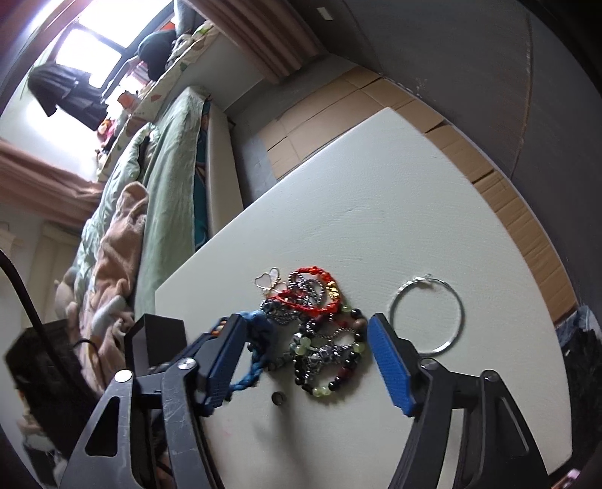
> What's the as-the-crow-flies distance from the spot at pixel (x=257, y=286) to the butterfly charm at (x=269, y=280), in cm? Leave out the unit.
1.6
> What is the distance between the camera and the spot at pixel (x=266, y=328), in cm? Leave out the unit.
17.8
> the depth at the white table at (x=376, y=196), in cm? Leave out the unit.
17.3
